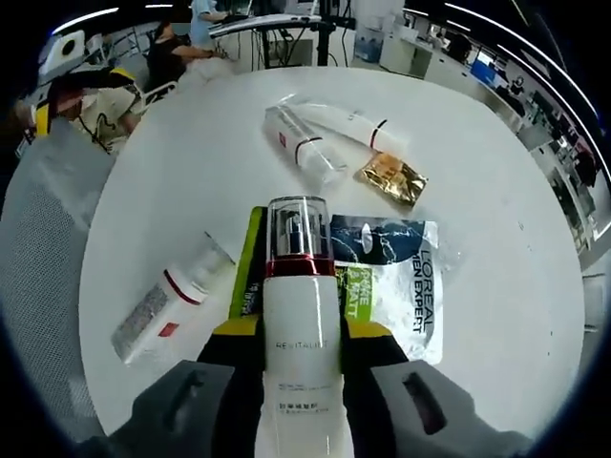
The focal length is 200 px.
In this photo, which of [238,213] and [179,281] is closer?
[179,281]

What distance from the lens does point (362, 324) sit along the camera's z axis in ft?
0.299

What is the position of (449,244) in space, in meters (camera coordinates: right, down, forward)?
(0.137, 0.014, 0.152)

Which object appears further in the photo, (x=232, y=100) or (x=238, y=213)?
(x=232, y=100)

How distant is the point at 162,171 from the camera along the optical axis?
0.194 meters

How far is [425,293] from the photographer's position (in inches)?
5.05

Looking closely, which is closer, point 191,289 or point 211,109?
point 191,289

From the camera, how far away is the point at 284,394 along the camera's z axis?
7.2 cm

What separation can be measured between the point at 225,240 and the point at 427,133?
31.1cm

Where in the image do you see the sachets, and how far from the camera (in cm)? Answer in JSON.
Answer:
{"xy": [386, 276], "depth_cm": 13.5}

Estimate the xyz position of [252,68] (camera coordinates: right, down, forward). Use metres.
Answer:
(-0.386, -1.247, 1.151)

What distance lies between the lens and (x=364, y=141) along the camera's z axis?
0.660ft

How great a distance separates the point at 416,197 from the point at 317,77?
32.3 cm

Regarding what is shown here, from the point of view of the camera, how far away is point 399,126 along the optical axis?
24.1 centimetres

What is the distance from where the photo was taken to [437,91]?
0.374 m

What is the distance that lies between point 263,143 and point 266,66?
4.876ft

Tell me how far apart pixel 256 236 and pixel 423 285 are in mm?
136

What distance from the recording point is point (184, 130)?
0.235m
